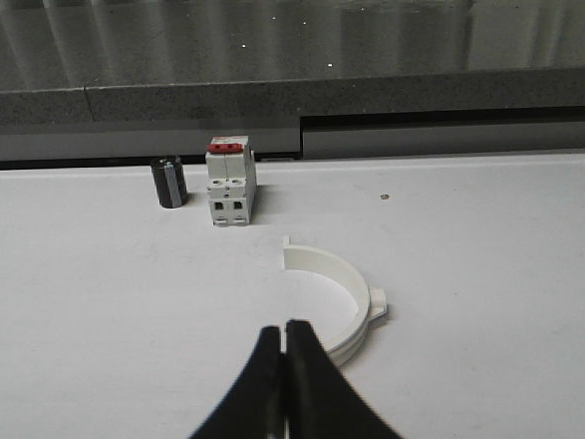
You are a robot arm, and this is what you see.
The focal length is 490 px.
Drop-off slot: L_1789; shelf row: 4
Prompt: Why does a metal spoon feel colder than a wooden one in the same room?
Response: Metal conducts heat away from your hand faster than wood does.

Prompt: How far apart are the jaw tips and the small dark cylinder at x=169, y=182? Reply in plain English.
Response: The gap is 39cm.

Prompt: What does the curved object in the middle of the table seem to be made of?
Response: Plastic, by the look of it

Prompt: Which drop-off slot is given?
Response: L_1789

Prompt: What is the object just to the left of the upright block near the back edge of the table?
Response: A small black cylinder

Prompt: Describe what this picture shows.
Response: A dark gripper reaches in from the bottom over a white table that holds a curved white piece, a white block with a red part on top, and a small black cylinder.

